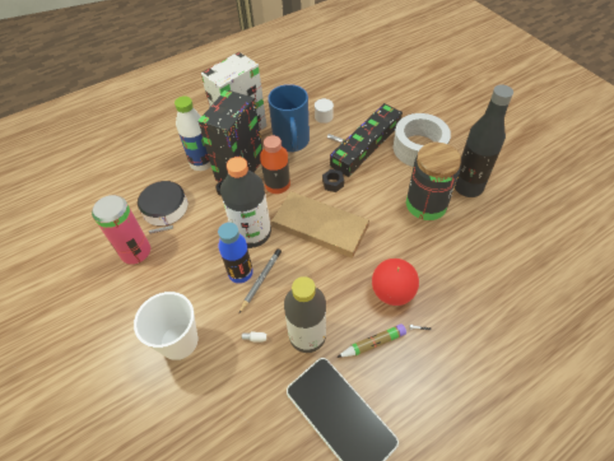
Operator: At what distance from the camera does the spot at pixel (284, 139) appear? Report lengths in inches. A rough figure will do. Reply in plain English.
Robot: The spot at pixel (284, 139) sits about 37 inches away.
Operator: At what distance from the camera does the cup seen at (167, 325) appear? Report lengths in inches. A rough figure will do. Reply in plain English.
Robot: The cup seen at (167, 325) sits about 30 inches away.
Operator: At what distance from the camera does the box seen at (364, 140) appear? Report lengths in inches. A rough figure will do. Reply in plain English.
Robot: The box seen at (364, 140) sits about 37 inches away.
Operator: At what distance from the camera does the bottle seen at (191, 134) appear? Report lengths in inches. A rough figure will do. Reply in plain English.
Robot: The bottle seen at (191, 134) sits about 34 inches away.
